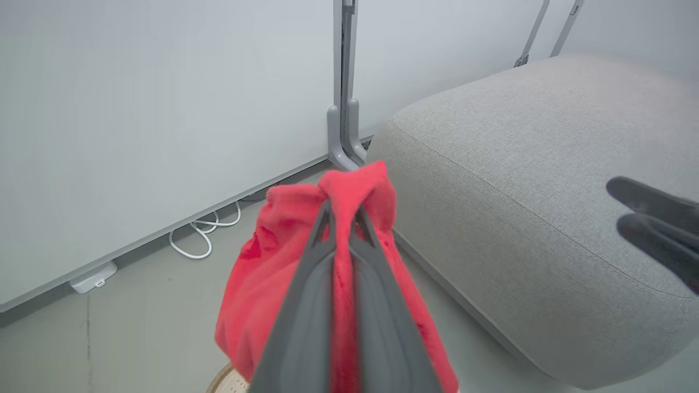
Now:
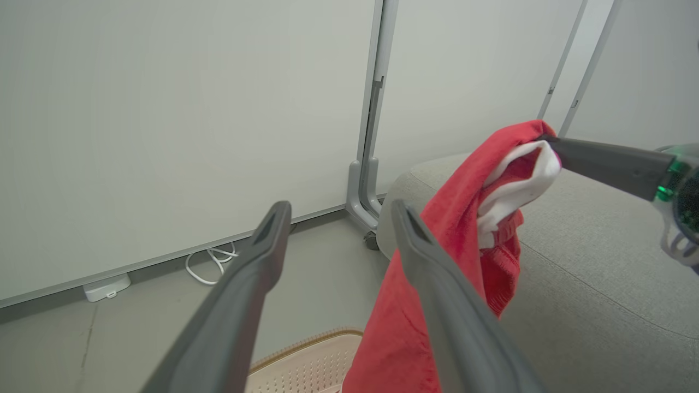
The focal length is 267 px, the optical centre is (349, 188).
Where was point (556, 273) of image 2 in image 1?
[553, 235]
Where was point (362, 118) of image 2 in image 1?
[335, 55]
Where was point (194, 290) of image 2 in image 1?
[182, 266]
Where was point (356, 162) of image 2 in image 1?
[334, 108]
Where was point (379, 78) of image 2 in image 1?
[349, 2]
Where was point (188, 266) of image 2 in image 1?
[172, 242]
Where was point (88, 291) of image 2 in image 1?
[76, 284]
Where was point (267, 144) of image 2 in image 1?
[226, 103]
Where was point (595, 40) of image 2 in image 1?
out of view
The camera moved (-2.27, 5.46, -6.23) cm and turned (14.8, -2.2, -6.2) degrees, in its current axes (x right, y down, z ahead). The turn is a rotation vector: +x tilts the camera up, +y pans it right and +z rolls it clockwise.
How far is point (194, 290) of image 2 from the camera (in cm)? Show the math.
In image 1: (182, 266)
Lens distortion: small
Corrected for the turn = (182, 266) rotated by (-14.8, 2.2, 6.2) degrees = (167, 325)
Shift in y = 325 - 290 = 35 px
Pixels from centre = 325 - 188 = 137 px
Depth = (focal length * move down - pixels from centre * move ahead) / shift = (267 * 5.46 - 137 * (-6.23)) / 35 = (1457.82 - (-853.51)) / 35 = 2311.33 / 35 = 66.0 cm
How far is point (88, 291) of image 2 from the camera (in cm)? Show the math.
In image 1: (76, 284)
Lens distortion: too large to triangulate
Depth ≈ 60.1 cm
